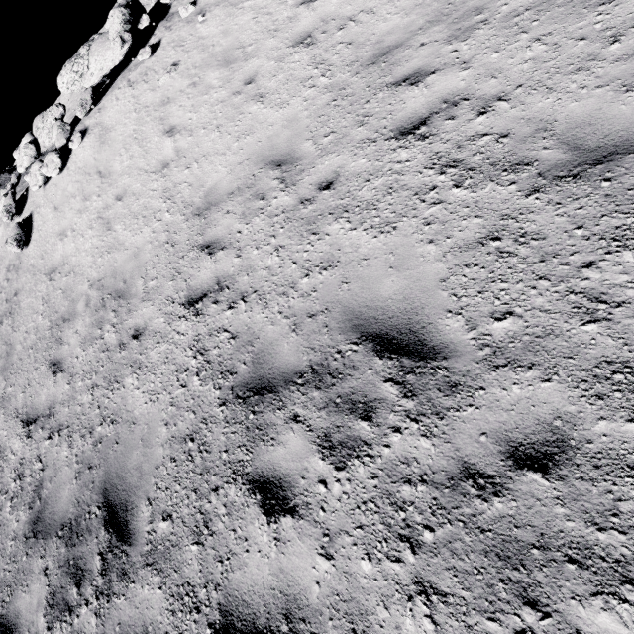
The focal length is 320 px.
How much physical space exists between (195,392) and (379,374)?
2645 millimetres

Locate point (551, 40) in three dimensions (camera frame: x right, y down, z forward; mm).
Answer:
(2761, -3263, 3736)

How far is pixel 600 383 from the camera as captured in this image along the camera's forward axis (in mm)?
2213

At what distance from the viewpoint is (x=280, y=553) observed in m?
2.79

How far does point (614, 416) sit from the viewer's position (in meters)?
2.10

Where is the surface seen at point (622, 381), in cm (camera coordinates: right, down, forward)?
(208, 44, 216)

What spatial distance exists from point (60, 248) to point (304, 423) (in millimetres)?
8903

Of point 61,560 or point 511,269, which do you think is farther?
point 61,560

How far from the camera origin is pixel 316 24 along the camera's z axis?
21.3 ft

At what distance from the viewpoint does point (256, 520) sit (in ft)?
10.0

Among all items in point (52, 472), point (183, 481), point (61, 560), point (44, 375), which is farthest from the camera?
point (44, 375)

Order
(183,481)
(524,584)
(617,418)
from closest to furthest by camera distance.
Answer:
(524,584) → (617,418) → (183,481)

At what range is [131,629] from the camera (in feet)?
10.4

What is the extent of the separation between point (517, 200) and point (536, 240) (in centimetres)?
53

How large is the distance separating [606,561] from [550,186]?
2.97m

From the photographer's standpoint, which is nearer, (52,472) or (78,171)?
(52,472)

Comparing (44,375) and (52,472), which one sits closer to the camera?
(52,472)

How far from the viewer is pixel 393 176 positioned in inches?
164

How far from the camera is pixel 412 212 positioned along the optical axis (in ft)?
12.4

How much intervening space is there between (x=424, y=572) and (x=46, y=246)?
37.0 ft

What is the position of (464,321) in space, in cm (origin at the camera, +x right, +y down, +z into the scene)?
(135, 4, 291)

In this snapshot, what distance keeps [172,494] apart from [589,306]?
455cm

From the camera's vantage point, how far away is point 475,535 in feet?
7.18
